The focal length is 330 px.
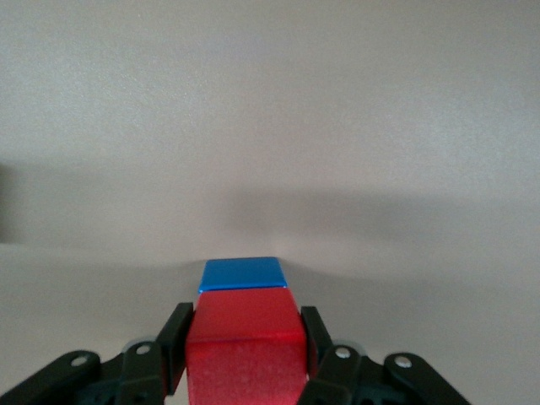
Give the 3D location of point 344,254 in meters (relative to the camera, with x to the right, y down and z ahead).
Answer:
(0.052, 0.036, 0.233)

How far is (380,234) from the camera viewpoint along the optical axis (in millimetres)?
233

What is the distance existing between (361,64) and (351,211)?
3.85 inches

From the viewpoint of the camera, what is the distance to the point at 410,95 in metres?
0.22

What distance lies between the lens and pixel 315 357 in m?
0.12

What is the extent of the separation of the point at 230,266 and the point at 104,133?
0.386 feet

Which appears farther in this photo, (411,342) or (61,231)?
(411,342)

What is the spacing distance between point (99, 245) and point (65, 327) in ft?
0.21

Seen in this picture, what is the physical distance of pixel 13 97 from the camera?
0.659 ft

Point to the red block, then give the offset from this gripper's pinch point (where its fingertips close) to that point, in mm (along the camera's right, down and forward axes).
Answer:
[245, 341], offset (0, -4, -33)

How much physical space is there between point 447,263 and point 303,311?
0.485 feet

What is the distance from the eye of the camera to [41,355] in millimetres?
228

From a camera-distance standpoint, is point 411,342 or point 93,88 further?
point 411,342

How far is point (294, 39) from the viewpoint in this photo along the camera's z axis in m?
0.21

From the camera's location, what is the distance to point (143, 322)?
0.23 meters

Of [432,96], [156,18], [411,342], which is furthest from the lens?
[411,342]

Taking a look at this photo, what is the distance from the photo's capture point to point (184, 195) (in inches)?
8.59

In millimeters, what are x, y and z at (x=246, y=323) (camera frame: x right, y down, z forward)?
(-11, 52, 141)
